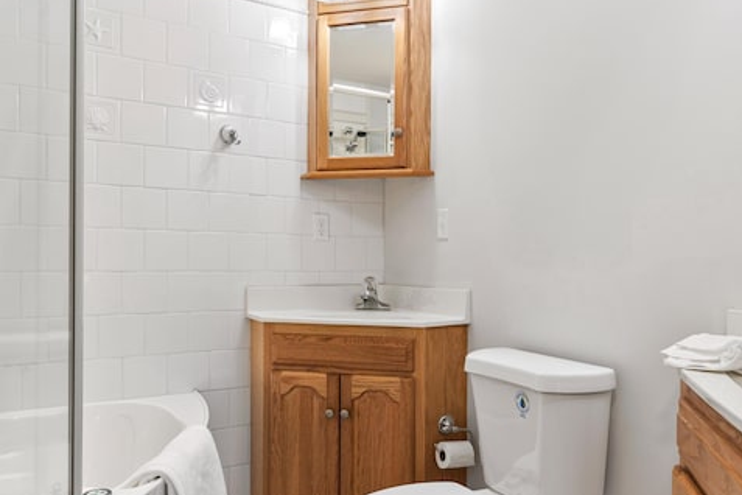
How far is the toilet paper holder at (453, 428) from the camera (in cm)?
219.2
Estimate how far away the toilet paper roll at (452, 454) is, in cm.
210.2
